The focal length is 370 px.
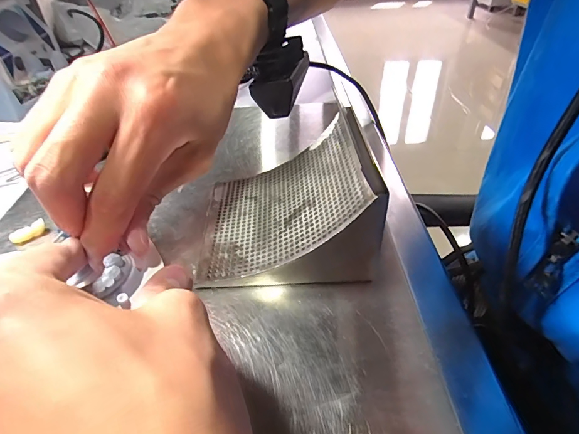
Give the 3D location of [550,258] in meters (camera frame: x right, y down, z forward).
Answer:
(0.132, 0.021, 0.185)

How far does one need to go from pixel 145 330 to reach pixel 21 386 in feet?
0.105

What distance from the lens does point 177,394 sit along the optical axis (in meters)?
0.098

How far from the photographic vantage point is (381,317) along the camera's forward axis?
187mm

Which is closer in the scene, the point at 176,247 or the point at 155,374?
the point at 155,374

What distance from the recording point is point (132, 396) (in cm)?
9.5

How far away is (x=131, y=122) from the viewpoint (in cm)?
16.2

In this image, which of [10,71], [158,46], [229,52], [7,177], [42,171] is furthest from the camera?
[10,71]

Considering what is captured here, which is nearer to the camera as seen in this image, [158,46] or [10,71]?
[158,46]

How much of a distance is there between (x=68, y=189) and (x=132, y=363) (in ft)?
0.295

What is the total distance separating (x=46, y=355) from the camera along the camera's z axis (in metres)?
0.098

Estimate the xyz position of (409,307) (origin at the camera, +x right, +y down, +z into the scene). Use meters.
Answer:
(0.062, 0.047, 0.190)

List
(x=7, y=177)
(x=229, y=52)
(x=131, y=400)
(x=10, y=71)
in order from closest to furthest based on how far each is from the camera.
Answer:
(x=131, y=400), (x=229, y=52), (x=7, y=177), (x=10, y=71)

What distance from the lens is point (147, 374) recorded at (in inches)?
3.96

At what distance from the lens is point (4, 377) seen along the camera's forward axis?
9.5cm

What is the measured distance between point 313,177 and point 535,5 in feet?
0.622

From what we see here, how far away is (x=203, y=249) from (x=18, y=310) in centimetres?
11.8

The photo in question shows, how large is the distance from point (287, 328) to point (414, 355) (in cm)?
6.1

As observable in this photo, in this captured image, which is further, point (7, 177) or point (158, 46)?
point (7, 177)

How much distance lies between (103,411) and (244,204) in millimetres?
165

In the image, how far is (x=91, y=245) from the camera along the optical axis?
180 millimetres

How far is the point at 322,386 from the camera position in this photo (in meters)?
0.161

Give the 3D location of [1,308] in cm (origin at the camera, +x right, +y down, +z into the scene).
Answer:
(-8.0, 2.5, 10.5)
